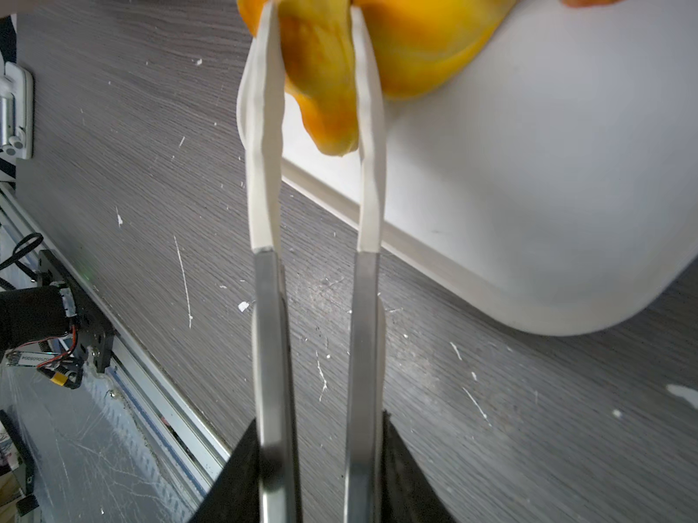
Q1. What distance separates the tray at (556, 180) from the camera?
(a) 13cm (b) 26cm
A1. (a)

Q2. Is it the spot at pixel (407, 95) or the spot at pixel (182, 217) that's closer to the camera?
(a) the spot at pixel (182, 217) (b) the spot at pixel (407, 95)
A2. (b)

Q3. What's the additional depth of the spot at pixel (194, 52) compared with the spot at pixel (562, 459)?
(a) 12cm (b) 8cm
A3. (b)

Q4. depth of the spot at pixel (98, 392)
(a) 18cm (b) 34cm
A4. (b)

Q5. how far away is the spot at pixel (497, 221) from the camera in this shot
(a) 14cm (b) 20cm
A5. (a)

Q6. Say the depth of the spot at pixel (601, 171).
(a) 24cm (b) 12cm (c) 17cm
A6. (b)

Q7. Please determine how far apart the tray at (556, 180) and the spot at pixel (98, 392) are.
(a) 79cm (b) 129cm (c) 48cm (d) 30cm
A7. (c)

